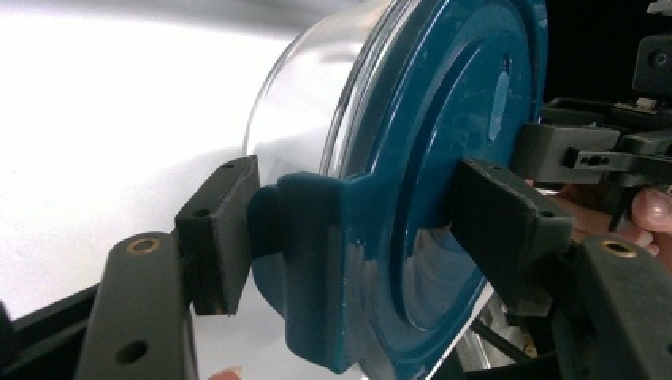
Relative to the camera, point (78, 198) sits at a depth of 13 centimeters.
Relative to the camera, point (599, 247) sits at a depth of 7 centimeters.
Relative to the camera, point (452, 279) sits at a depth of 15 centimeters.
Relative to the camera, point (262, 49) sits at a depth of 21 centimeters.
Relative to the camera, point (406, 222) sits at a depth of 9 centimeters.
